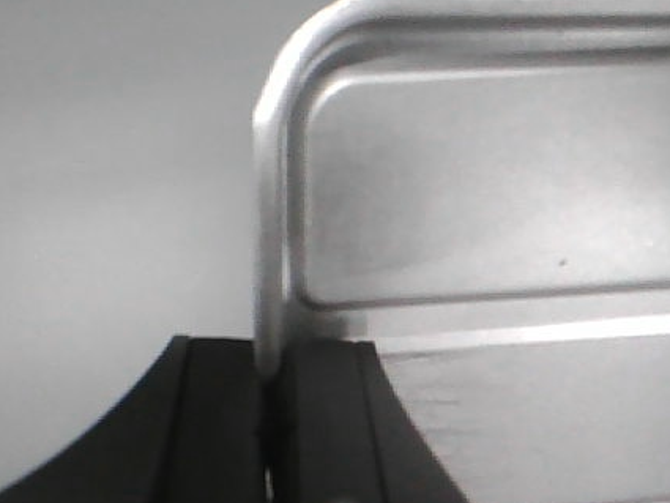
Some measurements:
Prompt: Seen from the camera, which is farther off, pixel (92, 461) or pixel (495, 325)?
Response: pixel (495, 325)

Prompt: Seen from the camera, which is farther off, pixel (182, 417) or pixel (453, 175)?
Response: pixel (453, 175)

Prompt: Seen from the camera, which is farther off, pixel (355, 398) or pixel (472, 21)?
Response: pixel (472, 21)

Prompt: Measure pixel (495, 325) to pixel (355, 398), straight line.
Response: 5.0 centimetres

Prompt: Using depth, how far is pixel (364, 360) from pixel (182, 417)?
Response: 2.9 centimetres

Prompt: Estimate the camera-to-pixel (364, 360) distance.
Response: 11.1 centimetres

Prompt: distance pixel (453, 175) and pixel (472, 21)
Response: 2.5 centimetres

